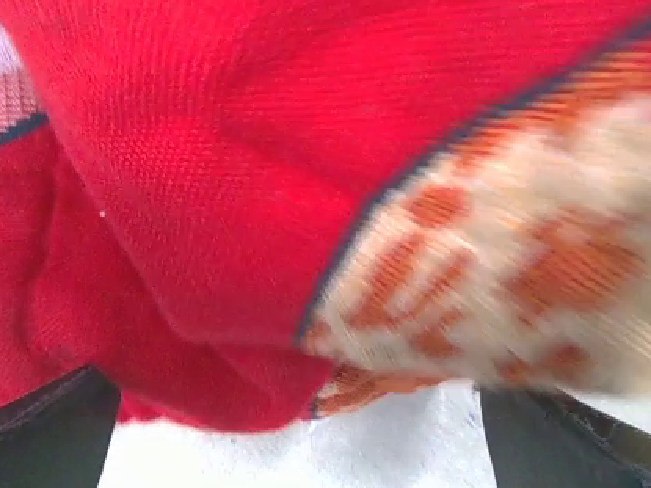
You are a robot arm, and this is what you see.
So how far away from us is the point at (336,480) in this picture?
0.178 meters
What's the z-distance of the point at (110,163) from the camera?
0.118 meters
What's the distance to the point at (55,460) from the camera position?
0.113 meters
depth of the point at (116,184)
0.119 meters
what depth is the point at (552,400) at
0.111 meters
